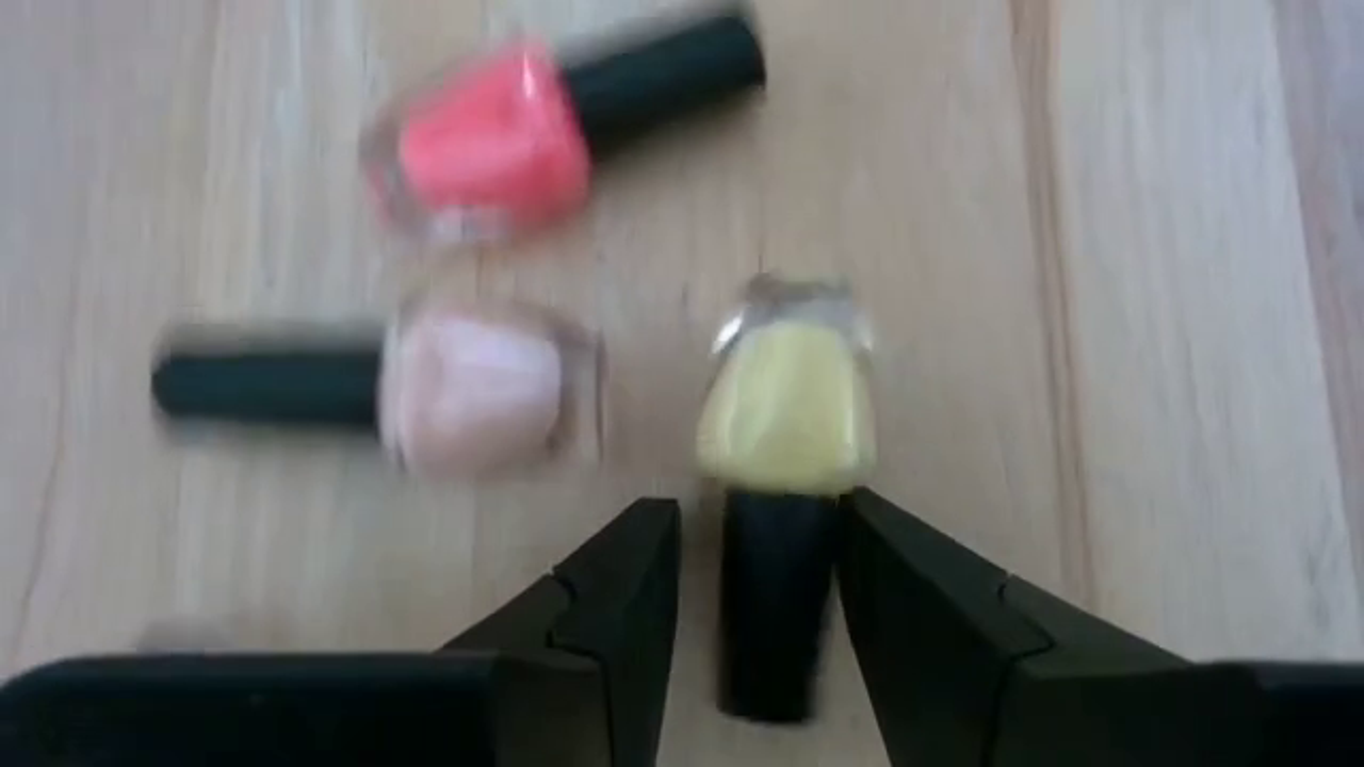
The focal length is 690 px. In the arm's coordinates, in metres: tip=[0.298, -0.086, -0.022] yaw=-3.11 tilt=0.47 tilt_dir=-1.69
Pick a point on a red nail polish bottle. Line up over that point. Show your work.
Red nail polish bottle: pixel (484, 148)
Going straight down, the gripper lands at: (751, 509)
Error right in the image: about -0.038 m
Error up in the image: about 0.049 m
Image right, in the arm's axes = (cos(yaw), sin(yaw)) = (cos(-3.11), sin(-3.11)) = (-1.000, -0.032)
Image up, in the arm's axes = (-sin(yaw), cos(yaw)) = (0.032, -1.000)
Move = error right * image right + error up * image up = -0.038 * (-1.000, -0.032) + 0.049 * (0.032, -1.000) = (0.040, -0.048) m
Goal = tip + move = (0.298, -0.086) + (0.040, -0.048) = (0.338, -0.134) m
Length of the move = sqrt(0.040^2 + (-0.048)^2) = 0.062 m
Lined up before moving (within 0.02 m)? 0.062 >= 0.02, so no
